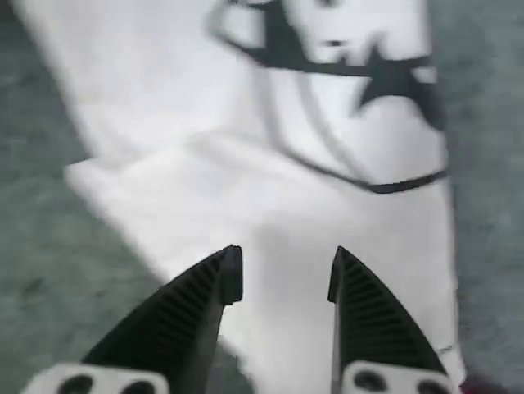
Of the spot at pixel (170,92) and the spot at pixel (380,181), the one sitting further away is the spot at pixel (380,181).
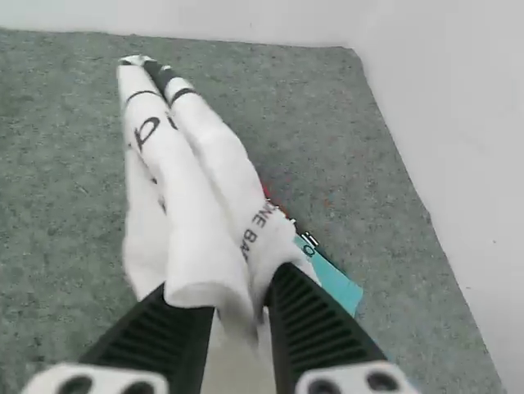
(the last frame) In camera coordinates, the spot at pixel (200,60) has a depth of 49.9 centimetres.
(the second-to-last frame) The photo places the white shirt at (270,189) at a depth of 17.2 centimetres.
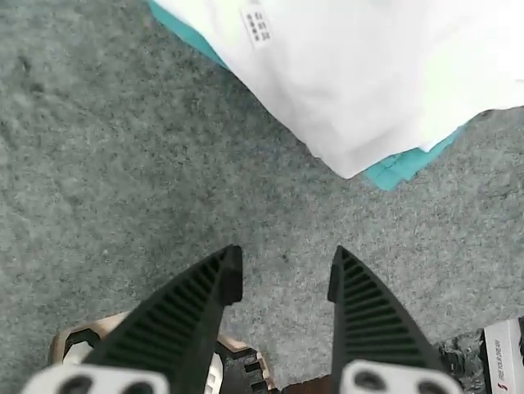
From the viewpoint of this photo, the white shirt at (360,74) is 13.7 centimetres away.
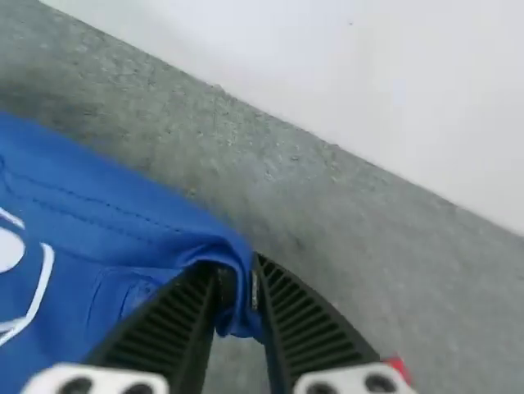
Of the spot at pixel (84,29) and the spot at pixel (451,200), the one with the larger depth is the spot at pixel (451,200).
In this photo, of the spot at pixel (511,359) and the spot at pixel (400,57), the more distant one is the spot at pixel (511,359).
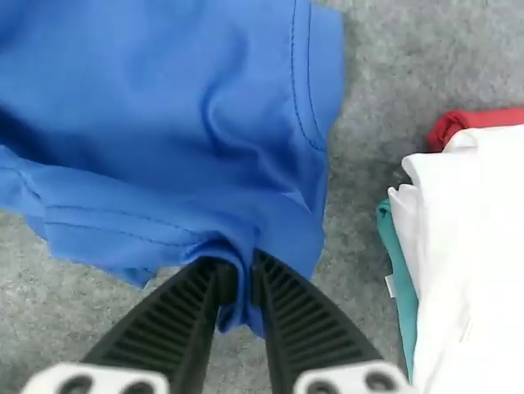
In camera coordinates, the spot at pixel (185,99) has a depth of 20.6 centimetres.
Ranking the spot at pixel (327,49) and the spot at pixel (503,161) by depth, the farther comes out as the spot at pixel (327,49).
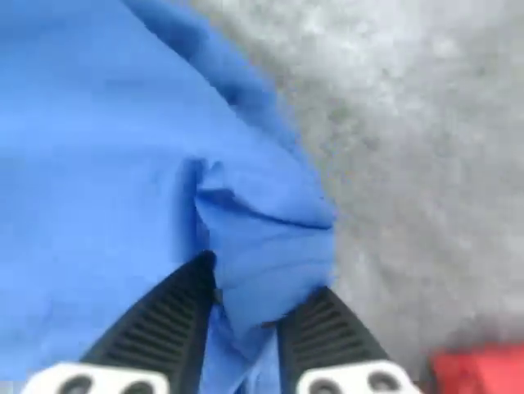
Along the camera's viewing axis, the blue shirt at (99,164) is 12.5 centimetres out.
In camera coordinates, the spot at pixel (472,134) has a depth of 14.3 centimetres.
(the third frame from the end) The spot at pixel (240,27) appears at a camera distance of 33.8 centimetres.
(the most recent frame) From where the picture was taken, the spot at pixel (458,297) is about 17.0 centimetres away.
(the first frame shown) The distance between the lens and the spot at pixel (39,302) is 16.4 centimetres.
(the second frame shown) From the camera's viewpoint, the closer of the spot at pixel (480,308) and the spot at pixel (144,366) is the spot at pixel (144,366).
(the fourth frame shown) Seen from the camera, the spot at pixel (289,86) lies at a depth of 38.1 centimetres.
